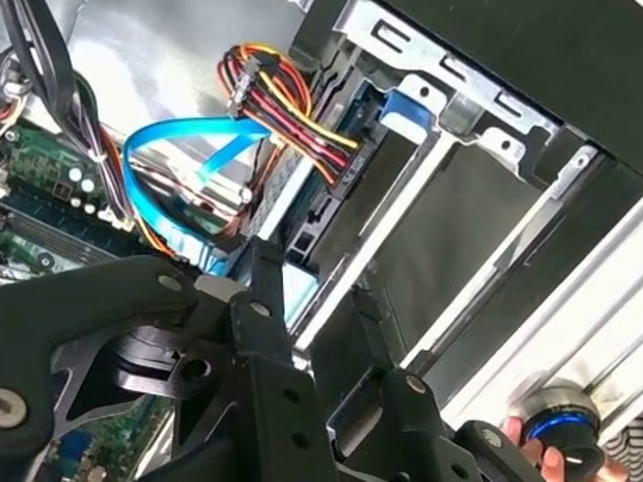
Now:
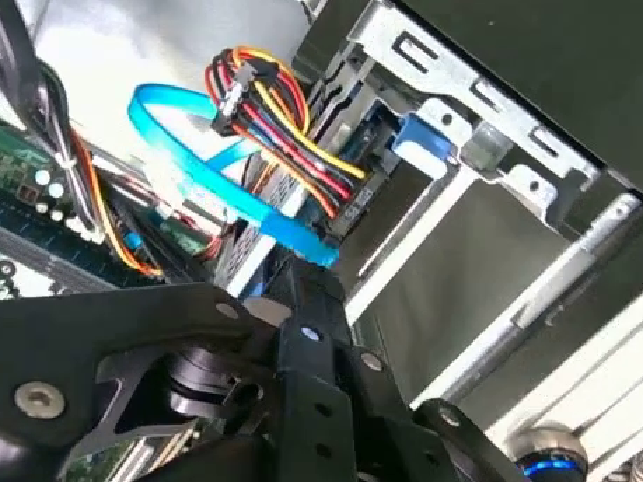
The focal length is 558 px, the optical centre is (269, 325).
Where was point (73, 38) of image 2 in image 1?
[98, 48]
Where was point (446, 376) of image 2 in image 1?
[443, 320]
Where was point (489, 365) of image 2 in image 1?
[477, 306]
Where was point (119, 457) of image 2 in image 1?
[157, 426]
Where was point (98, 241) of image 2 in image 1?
[128, 229]
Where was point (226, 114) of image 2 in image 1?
[237, 101]
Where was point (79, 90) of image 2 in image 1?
[103, 94]
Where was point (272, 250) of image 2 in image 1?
[280, 221]
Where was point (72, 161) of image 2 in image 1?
[103, 156]
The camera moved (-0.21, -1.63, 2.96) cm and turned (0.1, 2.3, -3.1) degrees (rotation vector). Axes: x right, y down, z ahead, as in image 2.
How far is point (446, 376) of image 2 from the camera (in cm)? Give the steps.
Match in image 1: (443, 320)
Lens distortion: small
Without the rotation = (443, 320) rotated by (-0.1, -2.3, 3.1) degrees = (419, 330)
Shift in y = 330 - 376 = -46 px
Pixels from centre = 330 - 325 = 5 px
Depth = (focal length × move down - pixels from centre × move ahead) / shift = (558 × (-1.63) - 5 × 2.96) / (-46) = (-909.54 - 14.8) / (-46) = -924.34 / (-46) = 20.1 cm
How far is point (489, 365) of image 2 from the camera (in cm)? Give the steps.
Match in image 1: (477, 306)
Lens distortion: small
Without the rotation = (477, 306) rotated by (-0.1, -2.3, 3.1) degrees = (453, 318)
Shift in y = 318 - 365 = -47 px
Pixels from centre = 318 - 325 = -7 px
Depth = (focal length × move down - pixels from centre × move ahead) / shift = (558 × (-1.63) - (-7) × 2.96) / (-47) = (-909.54 - (-20.72)) / (-47) = -888.82 / (-47) = 18.9 cm
